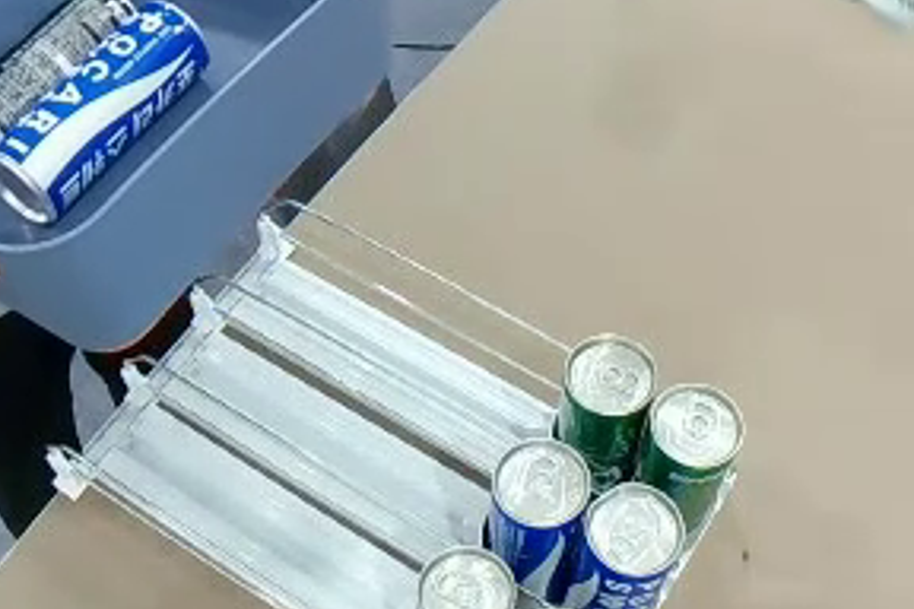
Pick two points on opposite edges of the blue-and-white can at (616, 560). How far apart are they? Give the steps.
True size ≈ 4.7 cm
Endpoints: (581, 543), (664, 584)
Size in the image = √((664 - 581)² + (584 - 543)²) = 93 px
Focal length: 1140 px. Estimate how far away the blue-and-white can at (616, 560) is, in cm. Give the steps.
Depth = focal length · true size / size in the image = 1140 · 4.7 / 93 = 57.6 cm
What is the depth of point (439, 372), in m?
0.776
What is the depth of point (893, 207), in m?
0.861
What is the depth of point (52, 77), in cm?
56.3
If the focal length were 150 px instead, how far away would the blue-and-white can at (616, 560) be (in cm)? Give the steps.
Depth = focal length · true size / size in the image = 150 · 4.7 / 93 = 7.6 cm
